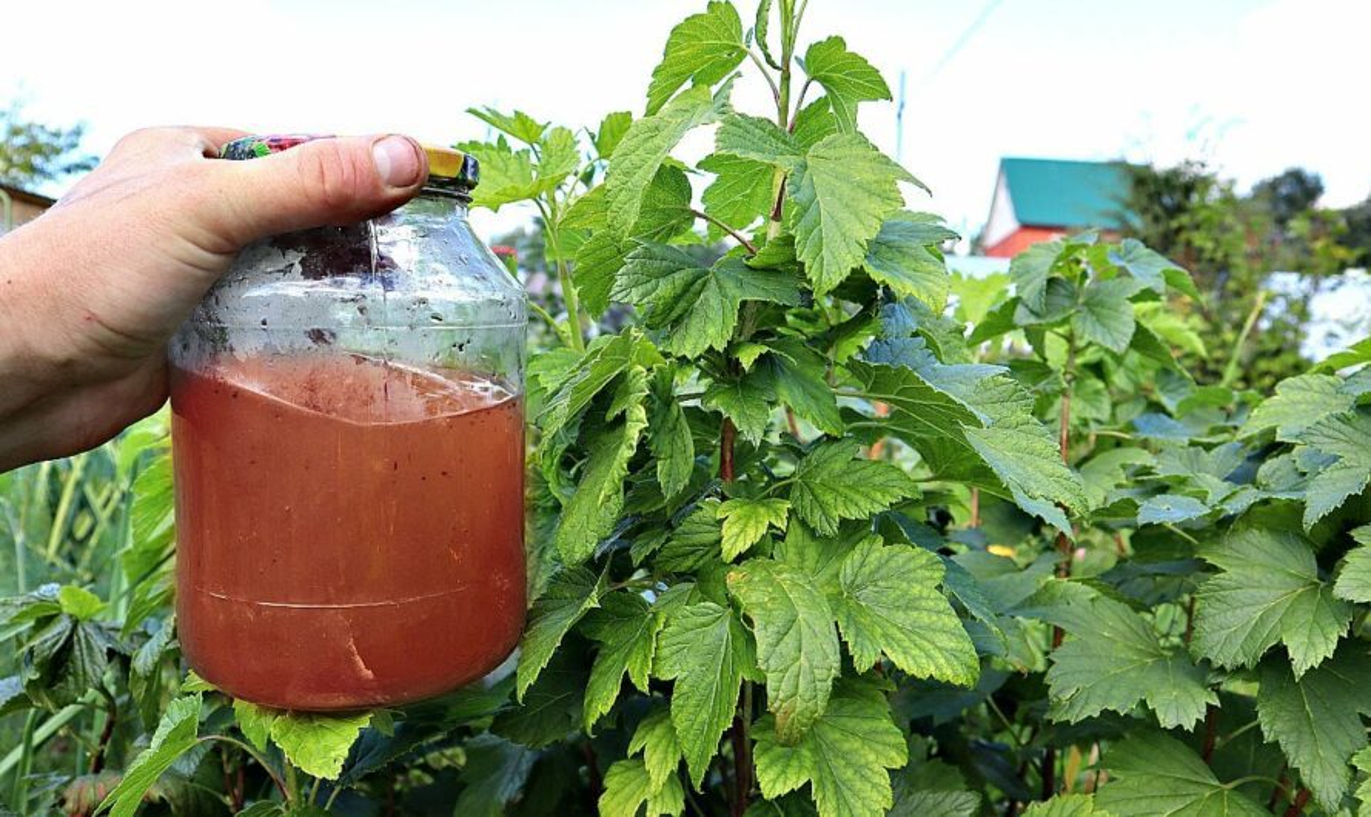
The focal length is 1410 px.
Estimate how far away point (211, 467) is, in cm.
49.5
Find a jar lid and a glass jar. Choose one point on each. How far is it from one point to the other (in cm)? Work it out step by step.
Jar lid: pixel (438, 156), depth ≈ 49.3 cm
Glass jar: pixel (355, 457), depth ≈ 47.8 cm
Gap across the image ≈ 10.8 cm
Depth gap = 49.3 - 47.8 = 1.5 cm
Distance = √(gap across the image² + depth gap²) = √(10.8² + 1.5²) = 10.9 cm
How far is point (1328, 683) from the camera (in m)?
0.591
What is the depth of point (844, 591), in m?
0.510
